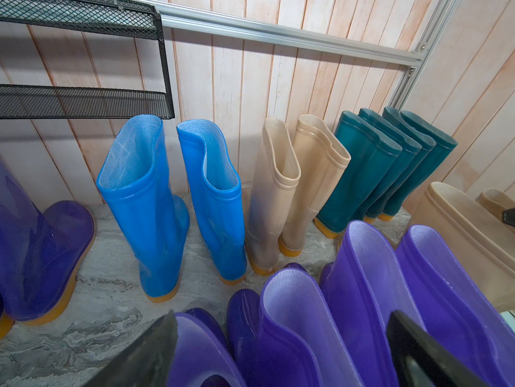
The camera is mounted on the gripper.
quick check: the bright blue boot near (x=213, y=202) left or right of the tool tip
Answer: left
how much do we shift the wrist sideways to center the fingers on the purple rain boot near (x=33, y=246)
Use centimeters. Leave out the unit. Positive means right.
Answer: -36.1
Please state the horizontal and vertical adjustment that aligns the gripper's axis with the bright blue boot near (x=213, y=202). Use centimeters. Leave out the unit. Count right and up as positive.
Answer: [-8.1, -3.3]
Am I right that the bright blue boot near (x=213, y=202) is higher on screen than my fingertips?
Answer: yes
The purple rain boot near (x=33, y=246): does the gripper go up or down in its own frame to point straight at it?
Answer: down
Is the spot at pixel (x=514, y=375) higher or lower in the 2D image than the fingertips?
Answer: lower
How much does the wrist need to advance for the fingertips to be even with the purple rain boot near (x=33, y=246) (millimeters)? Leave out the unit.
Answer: 187
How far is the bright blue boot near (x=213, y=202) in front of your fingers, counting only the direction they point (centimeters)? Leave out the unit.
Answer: 16.5
